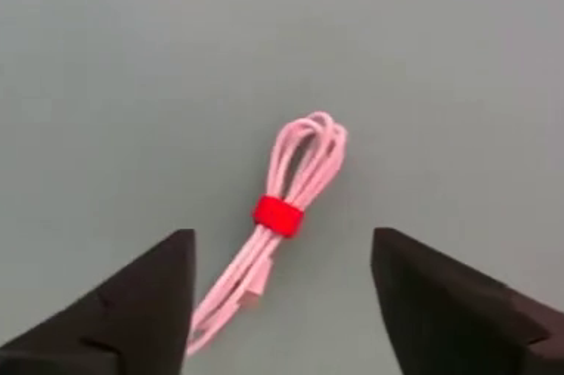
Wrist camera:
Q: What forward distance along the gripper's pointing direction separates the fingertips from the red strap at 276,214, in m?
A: 0.10
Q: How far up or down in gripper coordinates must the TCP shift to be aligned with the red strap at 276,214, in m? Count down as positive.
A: 0.04
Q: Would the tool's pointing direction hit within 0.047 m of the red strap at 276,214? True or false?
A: true
